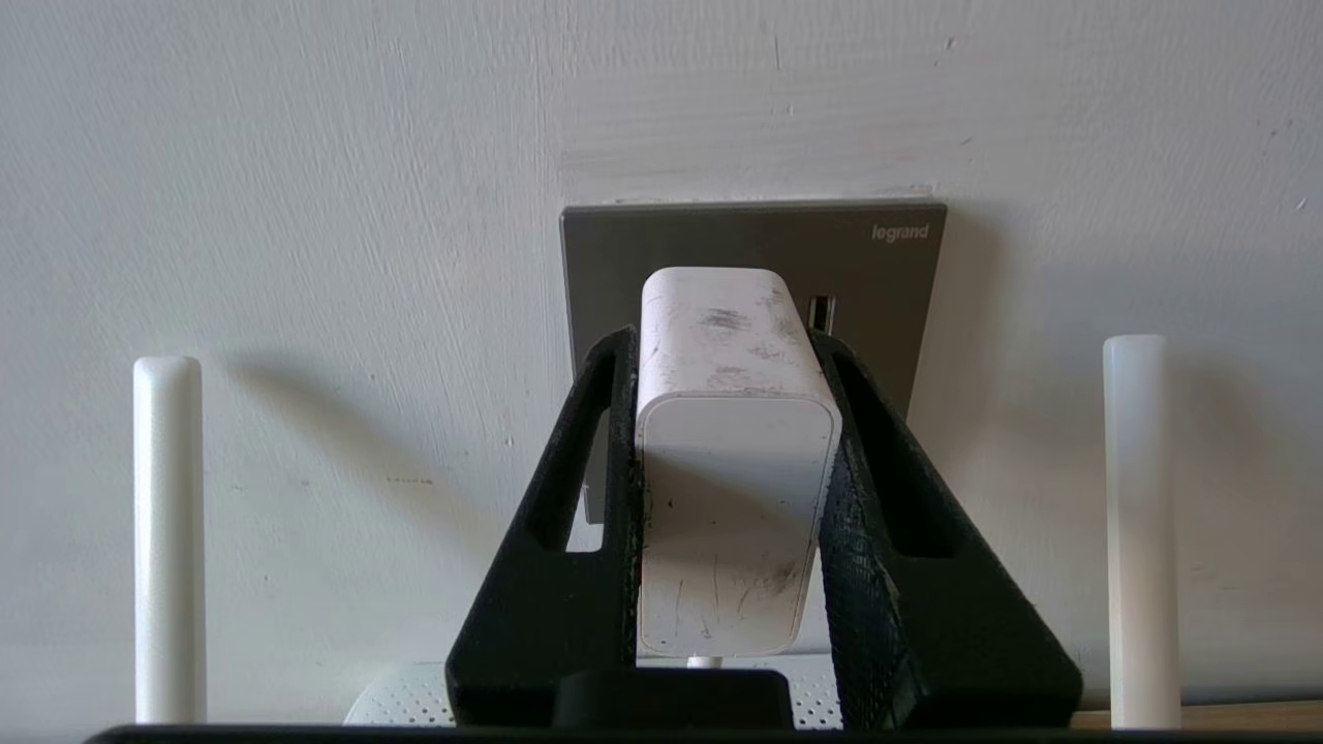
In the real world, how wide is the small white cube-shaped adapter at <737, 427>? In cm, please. 2.8 centimeters
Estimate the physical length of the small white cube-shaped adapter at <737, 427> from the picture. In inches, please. 2.7 inches
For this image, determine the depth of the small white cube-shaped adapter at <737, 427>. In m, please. 0.096 meters
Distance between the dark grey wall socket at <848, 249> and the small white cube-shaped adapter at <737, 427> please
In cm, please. 8.5 centimeters
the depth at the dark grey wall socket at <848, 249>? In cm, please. 16.4 centimeters
